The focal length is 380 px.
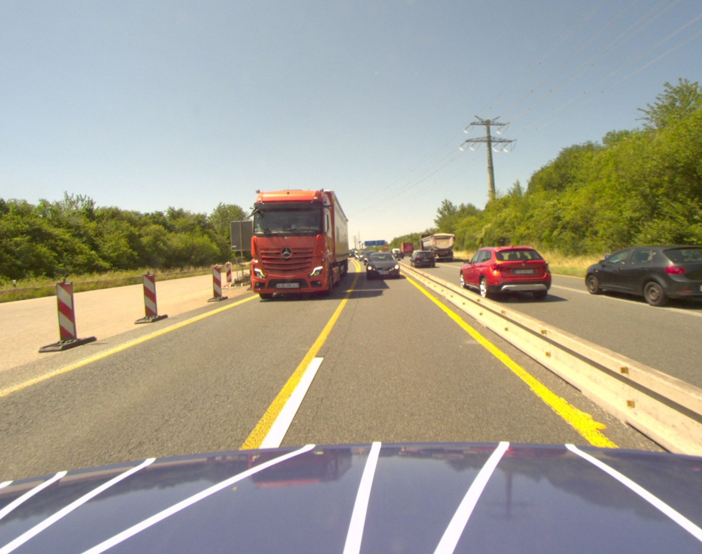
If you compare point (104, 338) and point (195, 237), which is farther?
point (195, 237)

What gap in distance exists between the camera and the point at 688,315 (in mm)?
7923

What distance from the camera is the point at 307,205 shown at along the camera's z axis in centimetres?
1240

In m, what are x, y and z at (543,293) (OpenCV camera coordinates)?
(4.15, 0.34, 7.80)

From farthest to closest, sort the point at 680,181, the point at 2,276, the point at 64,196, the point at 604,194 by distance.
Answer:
the point at 64,196 > the point at 2,276 > the point at 604,194 > the point at 680,181

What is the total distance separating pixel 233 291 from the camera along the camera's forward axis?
18.6 metres

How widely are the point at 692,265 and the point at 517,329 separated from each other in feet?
17.6

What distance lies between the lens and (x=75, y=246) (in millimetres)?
38320

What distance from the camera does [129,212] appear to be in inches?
1931

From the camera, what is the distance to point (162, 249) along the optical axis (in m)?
48.8

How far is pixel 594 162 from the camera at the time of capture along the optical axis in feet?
92.1

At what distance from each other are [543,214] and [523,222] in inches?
372

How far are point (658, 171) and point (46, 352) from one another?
72.5 feet

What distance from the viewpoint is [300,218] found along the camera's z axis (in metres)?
14.3

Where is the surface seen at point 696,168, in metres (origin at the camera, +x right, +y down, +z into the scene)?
(14.20, -4.46, 14.20)

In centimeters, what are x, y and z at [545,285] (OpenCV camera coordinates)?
(413, 18, 769)

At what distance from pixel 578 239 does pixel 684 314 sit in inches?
681

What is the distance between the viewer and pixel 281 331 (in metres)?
8.32

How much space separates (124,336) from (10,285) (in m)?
26.4

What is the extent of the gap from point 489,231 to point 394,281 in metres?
27.7

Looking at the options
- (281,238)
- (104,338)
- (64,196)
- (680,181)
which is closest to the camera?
(104,338)

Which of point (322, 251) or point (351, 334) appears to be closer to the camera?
point (351, 334)

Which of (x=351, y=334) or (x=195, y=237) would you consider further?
(x=195, y=237)
